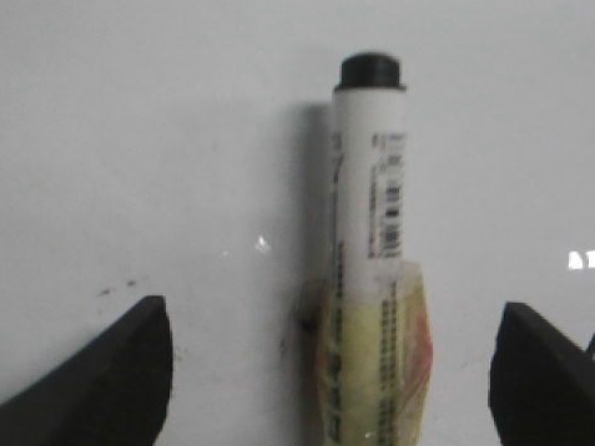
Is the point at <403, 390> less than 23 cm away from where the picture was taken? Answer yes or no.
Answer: yes
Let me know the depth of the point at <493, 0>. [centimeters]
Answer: around 15.6 cm
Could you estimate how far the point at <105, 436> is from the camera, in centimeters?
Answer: around 8.6 cm
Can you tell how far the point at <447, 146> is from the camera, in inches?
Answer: around 6.2 in
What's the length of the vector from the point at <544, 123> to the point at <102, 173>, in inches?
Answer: around 4.5 in
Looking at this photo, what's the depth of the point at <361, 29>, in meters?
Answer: around 0.148 m
